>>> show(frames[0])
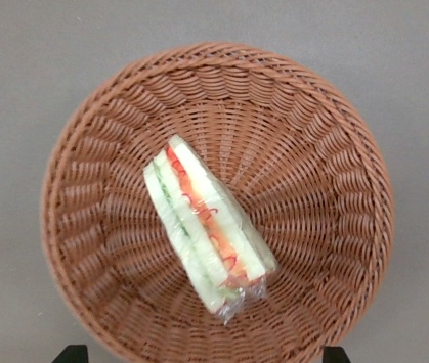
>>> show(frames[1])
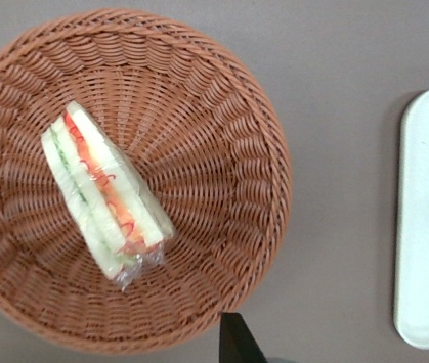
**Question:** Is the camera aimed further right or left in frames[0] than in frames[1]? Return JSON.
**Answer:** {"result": "left"}

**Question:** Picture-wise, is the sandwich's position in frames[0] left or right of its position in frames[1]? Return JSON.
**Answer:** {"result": "right"}

